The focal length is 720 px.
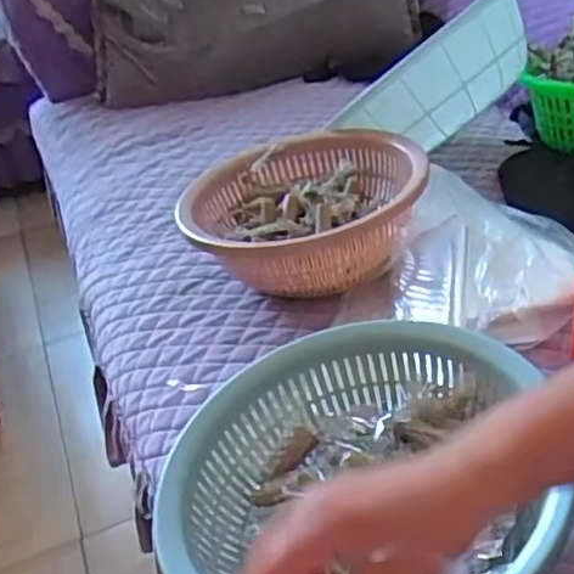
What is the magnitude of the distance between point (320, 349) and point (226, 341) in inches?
9.49

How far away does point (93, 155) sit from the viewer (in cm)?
133.4

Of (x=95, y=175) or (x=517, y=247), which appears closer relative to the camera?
(x=517, y=247)

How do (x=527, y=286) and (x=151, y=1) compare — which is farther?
(x=151, y=1)

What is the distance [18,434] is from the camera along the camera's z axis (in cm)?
144.2

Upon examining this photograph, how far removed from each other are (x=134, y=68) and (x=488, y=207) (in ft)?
2.831

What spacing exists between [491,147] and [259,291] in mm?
471

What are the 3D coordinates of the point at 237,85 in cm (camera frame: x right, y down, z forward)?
(-9.1, -39.9, 155.2)

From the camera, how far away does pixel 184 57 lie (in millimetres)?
1445

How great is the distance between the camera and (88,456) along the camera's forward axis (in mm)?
1474

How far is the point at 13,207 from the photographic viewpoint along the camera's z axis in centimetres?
214.7

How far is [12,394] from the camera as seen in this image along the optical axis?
60.57 inches

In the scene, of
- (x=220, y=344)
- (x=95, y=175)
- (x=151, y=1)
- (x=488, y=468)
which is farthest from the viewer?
(x=151, y=1)

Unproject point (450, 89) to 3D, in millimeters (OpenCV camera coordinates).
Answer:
(201, -236, 897)

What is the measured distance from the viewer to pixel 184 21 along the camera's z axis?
1410 mm

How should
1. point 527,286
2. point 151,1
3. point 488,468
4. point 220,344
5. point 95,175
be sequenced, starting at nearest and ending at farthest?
point 488,468
point 527,286
point 220,344
point 95,175
point 151,1

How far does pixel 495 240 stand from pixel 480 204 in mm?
88

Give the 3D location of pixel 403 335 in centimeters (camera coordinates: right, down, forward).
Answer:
(9.6, 4.0, 58.5)

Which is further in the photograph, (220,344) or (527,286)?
(220,344)

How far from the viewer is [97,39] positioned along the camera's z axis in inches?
56.90

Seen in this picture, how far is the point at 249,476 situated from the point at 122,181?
2.453 ft

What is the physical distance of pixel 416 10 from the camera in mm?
1547

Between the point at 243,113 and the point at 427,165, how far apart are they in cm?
58.8
